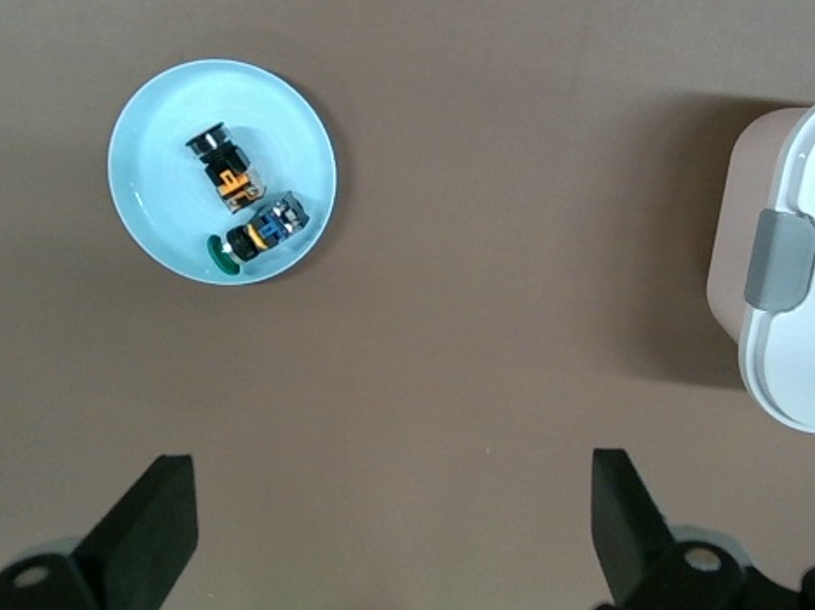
1. Can you estimate how wide the plate actually is? [inches]
7.4 inches
2. What's the distance from my viewpoint to the plate? [inches]
22.2 inches
3. How far from the orange switch at (228, 162) is the plate at (162, 185)? [inches]
3.2 inches
